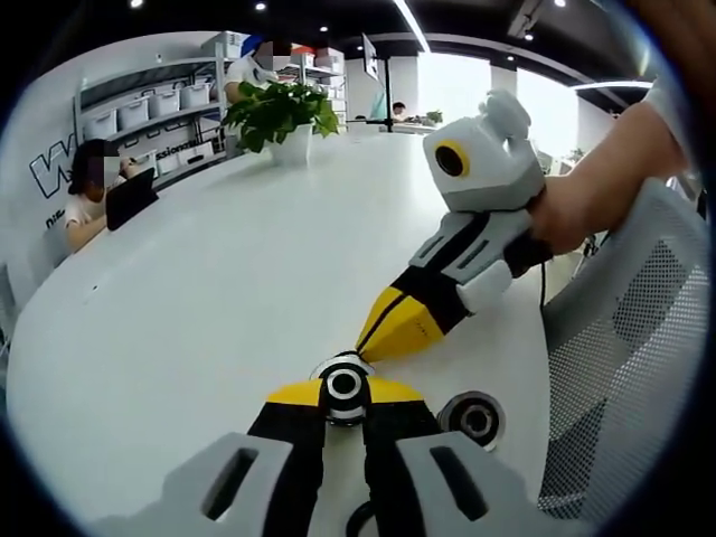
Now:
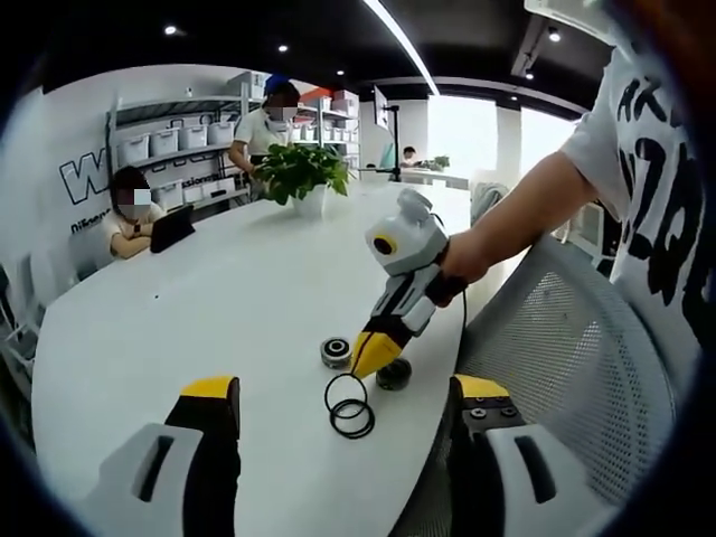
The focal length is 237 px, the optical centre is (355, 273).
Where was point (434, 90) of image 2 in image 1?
[425, 46]
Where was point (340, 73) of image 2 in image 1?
[323, 29]
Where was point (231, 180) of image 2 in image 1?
[208, 144]
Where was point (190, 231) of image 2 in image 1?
[153, 198]
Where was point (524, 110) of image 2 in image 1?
[520, 71]
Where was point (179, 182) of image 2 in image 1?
[153, 153]
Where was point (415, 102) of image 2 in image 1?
[404, 59]
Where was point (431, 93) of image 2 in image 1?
[421, 50]
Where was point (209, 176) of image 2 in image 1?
[186, 143]
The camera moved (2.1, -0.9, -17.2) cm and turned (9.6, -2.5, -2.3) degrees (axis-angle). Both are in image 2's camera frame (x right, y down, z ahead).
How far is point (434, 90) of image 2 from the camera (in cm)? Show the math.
Same point in image 1: (425, 46)
Lens distortion: too large to triangulate
Depth by eye ~ 379.7 cm
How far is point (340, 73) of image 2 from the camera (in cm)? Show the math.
Same point in image 1: (323, 29)
Lens distortion: too large to triangulate
Depth by eye ~ 349.7 cm
